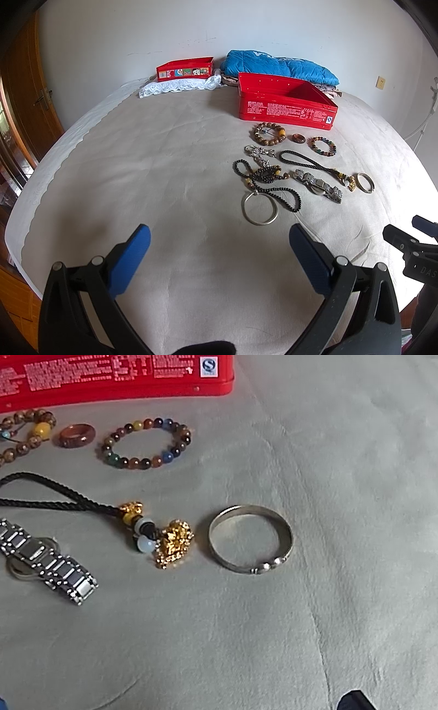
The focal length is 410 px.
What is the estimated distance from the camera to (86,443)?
29.8 cm

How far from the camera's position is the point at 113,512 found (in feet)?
0.79

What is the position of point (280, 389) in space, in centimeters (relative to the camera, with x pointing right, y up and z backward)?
(6.1, 13.9, -37.3)

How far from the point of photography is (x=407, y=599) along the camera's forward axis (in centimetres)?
20.8

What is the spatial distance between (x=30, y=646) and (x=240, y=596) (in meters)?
0.11

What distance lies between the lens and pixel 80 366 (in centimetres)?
32.7

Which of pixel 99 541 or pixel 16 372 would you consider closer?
pixel 99 541

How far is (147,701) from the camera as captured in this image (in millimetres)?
164

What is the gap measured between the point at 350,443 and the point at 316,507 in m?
0.09

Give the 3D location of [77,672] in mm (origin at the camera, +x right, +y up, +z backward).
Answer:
(-65, -65, -172)

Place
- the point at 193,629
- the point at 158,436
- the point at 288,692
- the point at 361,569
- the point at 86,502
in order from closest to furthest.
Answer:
1. the point at 288,692
2. the point at 193,629
3. the point at 361,569
4. the point at 86,502
5. the point at 158,436

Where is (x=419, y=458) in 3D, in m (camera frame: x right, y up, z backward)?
(0.167, 0.065, -0.306)

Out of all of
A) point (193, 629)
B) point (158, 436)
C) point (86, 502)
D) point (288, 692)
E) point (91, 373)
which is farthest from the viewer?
point (91, 373)

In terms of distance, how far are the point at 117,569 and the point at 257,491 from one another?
104 millimetres

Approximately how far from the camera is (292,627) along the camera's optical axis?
194 mm

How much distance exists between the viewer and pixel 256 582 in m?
0.21

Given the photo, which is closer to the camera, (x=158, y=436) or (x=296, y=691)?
(x=296, y=691)

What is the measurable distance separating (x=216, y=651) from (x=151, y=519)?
0.315 feet

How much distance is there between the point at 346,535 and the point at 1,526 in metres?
0.21

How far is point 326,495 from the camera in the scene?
26.3cm

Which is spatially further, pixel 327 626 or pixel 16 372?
pixel 16 372

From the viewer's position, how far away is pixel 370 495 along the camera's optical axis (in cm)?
26.7

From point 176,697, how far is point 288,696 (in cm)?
5.0
